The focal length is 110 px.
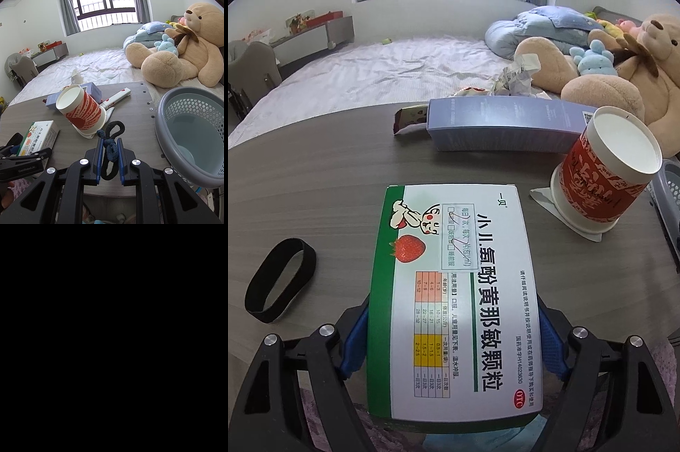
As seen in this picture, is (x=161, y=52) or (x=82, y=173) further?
(x=161, y=52)

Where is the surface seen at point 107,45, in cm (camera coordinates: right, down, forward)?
(-7.1, -109.5, 149.2)

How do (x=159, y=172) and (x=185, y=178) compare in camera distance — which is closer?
(x=159, y=172)

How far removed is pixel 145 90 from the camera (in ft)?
0.975

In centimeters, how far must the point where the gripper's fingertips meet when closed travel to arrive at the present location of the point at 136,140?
7.5

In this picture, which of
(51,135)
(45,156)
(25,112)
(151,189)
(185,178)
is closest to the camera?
(151,189)

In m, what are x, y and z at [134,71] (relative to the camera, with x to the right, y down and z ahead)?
(0.147, -0.274, 0.663)

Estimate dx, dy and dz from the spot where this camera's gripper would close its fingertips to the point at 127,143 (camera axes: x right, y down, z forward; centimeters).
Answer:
(2.9, 1.3, 5.6)

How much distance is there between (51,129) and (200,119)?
43.4 cm

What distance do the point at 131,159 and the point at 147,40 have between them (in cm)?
109.1

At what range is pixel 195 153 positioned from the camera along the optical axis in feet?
0.980

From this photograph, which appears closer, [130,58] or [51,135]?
[51,135]

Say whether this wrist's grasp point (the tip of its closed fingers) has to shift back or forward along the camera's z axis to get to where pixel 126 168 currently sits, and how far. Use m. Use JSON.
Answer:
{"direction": "back", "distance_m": 0.055}

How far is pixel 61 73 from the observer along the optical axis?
33.88 inches

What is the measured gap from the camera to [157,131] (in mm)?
175

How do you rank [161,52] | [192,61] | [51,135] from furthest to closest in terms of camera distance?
[192,61] > [161,52] > [51,135]

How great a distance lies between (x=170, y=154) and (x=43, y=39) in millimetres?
2287

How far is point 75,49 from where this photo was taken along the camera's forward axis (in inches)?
60.09

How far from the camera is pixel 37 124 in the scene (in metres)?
0.205

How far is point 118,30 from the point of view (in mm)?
1314

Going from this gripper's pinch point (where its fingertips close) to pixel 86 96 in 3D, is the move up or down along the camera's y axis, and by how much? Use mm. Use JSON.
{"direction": "up", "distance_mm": 70}

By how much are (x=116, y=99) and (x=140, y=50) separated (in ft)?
1.736

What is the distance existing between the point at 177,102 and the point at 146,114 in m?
0.116

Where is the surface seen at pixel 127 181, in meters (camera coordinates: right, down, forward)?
(0.011, 0.048, 0.062)

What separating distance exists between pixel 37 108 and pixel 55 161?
244mm

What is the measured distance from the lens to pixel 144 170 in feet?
0.214

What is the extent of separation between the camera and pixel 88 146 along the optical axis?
18.9 cm
